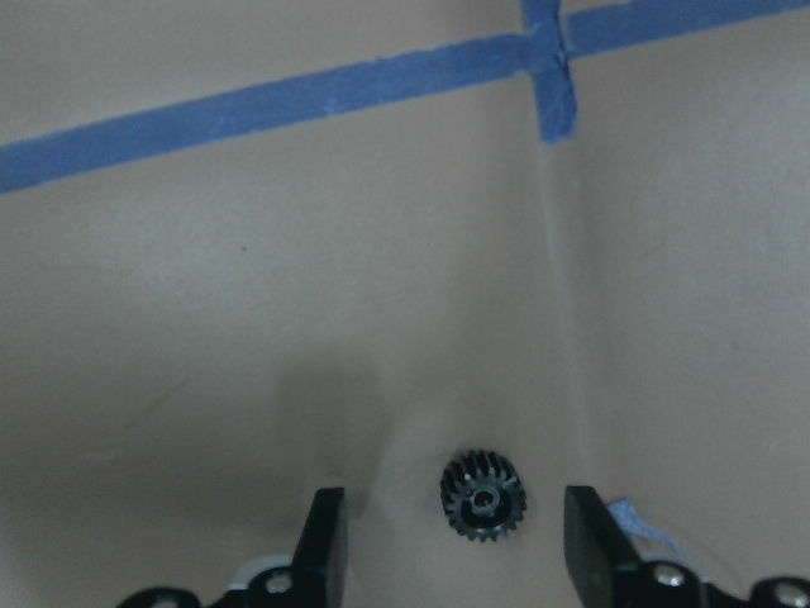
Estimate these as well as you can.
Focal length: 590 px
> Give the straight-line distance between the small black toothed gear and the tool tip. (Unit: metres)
0.012 m
